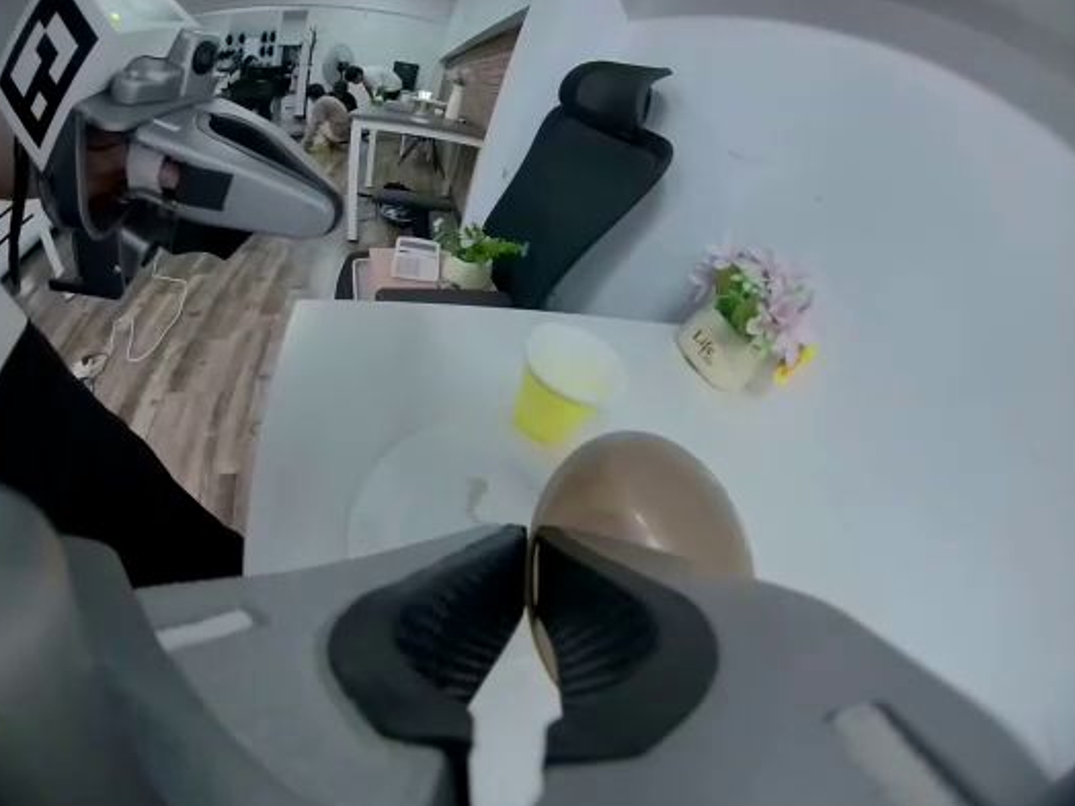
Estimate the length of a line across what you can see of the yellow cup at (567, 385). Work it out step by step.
Real span ≈ 5.7 cm
Opposite edges: (524, 378), (609, 393)
Apparent span = √((609 − 524)² + (393 − 378)²) = 86 px
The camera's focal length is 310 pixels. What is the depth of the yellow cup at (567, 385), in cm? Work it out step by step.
Distance = focal length × real span / apparent span = 310 × 5.7 / 86 = 20.5 cm
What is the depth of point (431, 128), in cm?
139.9
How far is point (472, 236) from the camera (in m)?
0.706
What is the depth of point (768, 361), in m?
0.356
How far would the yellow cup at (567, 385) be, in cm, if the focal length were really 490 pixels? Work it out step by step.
Distance = focal length × real span / apparent span = 490 × 5.7 / 86 = 32.5 cm
